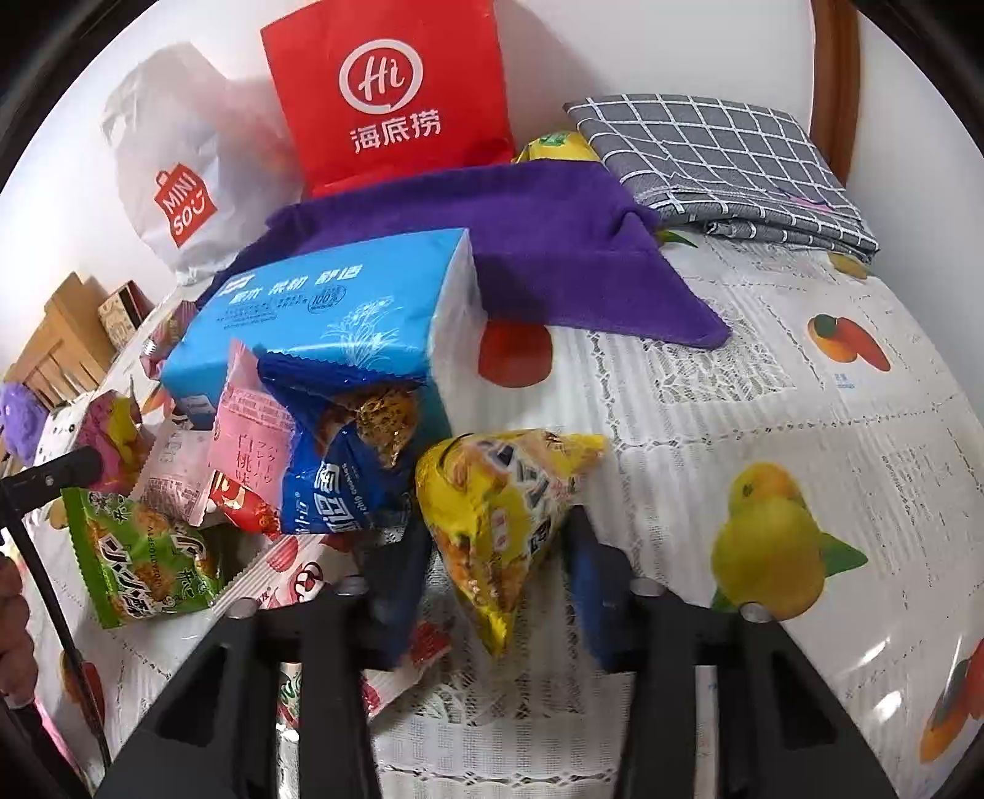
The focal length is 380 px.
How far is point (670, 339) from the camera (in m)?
0.177
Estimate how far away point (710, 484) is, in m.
0.129
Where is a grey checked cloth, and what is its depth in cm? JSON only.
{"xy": [739, 170], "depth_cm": 27.1}
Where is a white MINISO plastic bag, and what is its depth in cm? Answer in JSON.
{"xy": [240, 159], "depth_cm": 26.5}
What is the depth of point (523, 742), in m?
0.081
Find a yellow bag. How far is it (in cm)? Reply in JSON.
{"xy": [493, 498], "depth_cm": 8.8}
